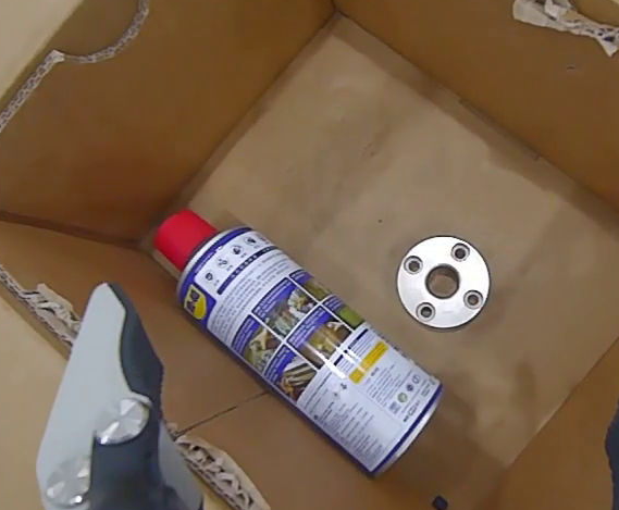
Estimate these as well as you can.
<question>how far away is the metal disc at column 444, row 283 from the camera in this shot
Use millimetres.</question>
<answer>320</answer>
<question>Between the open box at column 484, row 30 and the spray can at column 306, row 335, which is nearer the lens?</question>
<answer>open box</answer>
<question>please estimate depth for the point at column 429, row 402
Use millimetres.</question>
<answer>270</answer>
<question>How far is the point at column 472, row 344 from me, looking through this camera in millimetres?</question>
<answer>319</answer>
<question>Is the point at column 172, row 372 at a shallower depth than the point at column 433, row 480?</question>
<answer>yes</answer>
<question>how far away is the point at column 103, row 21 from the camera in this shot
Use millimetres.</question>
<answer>247</answer>
